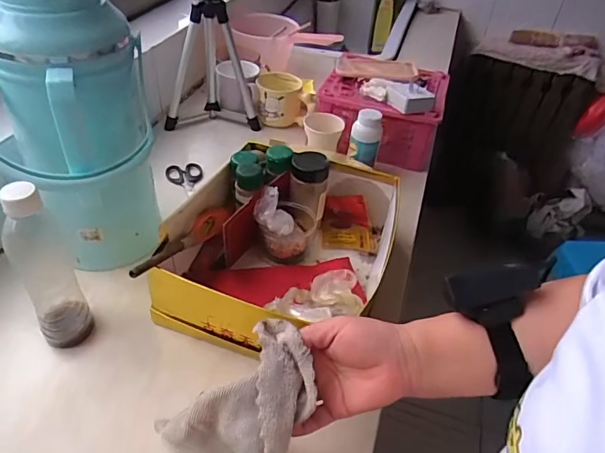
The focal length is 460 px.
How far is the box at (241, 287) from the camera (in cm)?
61.1
